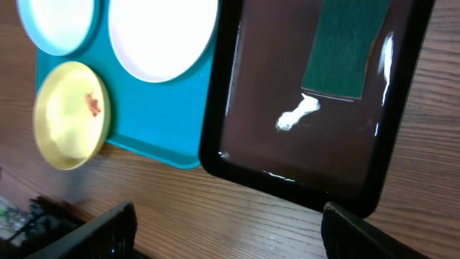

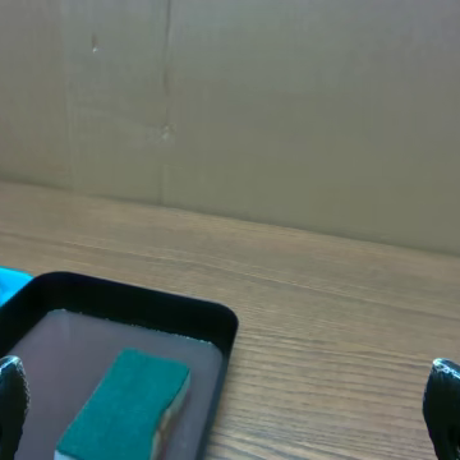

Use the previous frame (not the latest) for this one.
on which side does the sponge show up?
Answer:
Right
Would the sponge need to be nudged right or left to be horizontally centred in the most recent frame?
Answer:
Right
